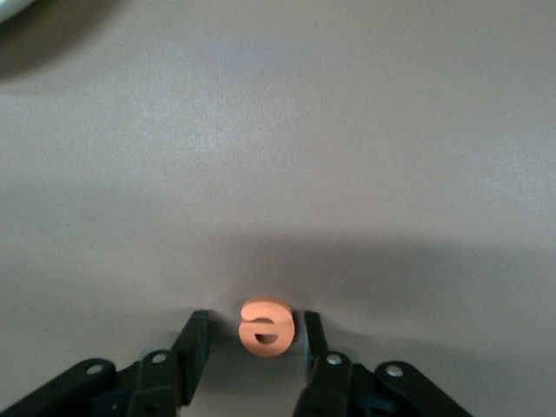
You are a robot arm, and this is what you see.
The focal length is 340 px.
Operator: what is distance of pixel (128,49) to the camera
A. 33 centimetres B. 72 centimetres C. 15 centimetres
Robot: C. 15 centimetres
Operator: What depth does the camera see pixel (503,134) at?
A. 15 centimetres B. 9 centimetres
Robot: A. 15 centimetres
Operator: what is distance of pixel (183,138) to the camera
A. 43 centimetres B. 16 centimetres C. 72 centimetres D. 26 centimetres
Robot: B. 16 centimetres
